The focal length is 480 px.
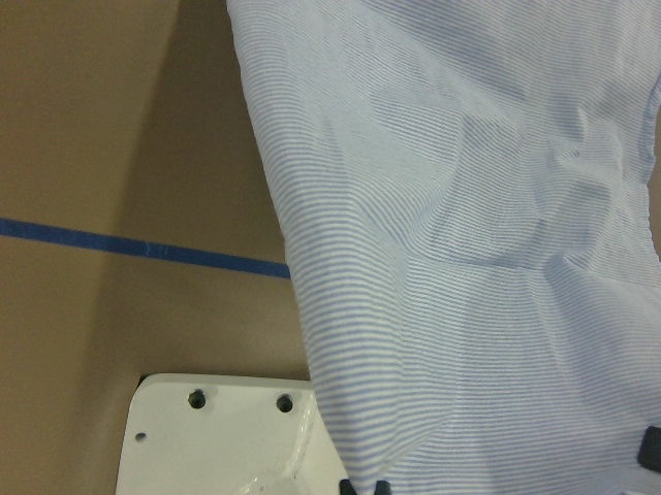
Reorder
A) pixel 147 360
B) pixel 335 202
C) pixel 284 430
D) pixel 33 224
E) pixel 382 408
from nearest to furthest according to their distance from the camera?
pixel 382 408
pixel 335 202
pixel 33 224
pixel 147 360
pixel 284 430

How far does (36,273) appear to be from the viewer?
10.75 inches

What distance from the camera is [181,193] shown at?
0.291 meters

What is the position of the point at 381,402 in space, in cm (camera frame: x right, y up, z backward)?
(1.7, -5.0, -15.8)

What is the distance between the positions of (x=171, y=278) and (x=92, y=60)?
131 millimetres

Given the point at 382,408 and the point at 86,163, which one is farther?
the point at 86,163

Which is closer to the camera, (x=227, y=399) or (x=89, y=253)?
(x=89, y=253)

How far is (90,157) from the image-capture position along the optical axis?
270mm

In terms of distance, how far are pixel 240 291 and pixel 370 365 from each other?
0.562 ft

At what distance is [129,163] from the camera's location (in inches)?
10.94

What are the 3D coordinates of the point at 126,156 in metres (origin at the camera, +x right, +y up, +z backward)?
(-0.118, 0.054, -0.276)

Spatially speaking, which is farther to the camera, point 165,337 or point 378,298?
point 165,337

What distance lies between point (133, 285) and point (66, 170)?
75 millimetres

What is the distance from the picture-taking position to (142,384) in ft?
0.991

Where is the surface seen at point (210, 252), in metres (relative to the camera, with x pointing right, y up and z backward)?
(-0.076, -0.001, -0.303)

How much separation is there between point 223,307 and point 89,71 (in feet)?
0.518

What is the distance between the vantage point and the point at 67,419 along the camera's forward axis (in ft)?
0.973

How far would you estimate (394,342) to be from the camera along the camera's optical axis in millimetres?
173

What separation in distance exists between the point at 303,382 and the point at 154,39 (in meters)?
0.237

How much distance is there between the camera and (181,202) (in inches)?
11.49

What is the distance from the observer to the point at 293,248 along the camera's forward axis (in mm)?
182

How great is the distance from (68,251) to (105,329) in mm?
52

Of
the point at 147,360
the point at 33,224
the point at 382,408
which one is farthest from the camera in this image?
the point at 147,360
